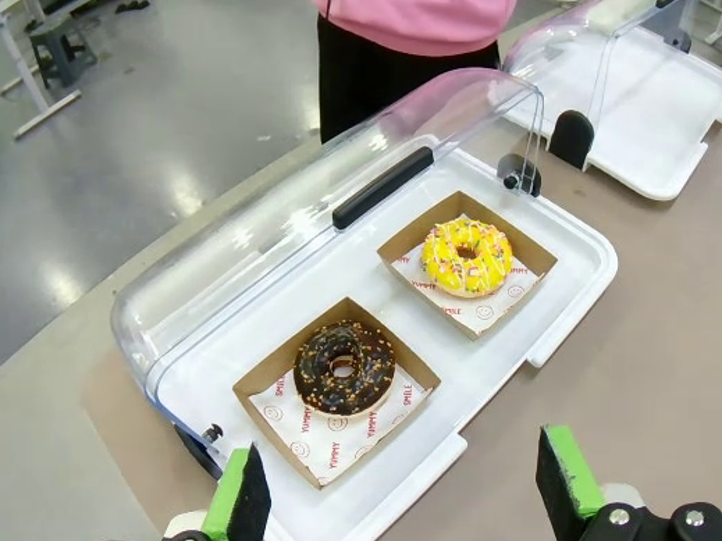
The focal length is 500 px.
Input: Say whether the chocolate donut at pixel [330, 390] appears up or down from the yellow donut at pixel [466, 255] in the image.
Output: Down.
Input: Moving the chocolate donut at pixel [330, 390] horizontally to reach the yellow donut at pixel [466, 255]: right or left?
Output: Right.
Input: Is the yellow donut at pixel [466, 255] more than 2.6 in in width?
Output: Yes.
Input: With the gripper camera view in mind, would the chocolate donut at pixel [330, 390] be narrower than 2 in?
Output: No.
